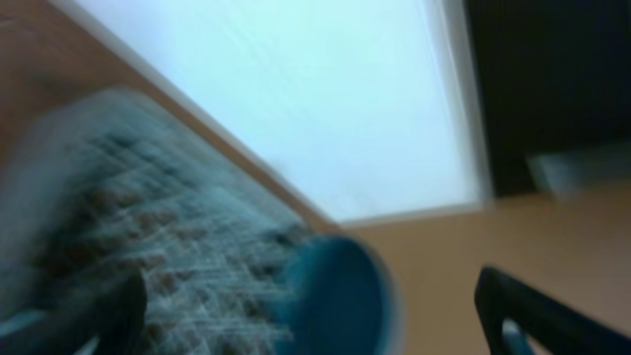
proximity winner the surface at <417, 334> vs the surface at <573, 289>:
surface at <573, 289>
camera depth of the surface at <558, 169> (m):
0.62
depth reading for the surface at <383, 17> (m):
0.35
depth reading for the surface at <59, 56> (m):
0.33
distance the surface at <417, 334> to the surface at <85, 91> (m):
0.71
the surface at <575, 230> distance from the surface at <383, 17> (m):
0.58
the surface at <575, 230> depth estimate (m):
0.61
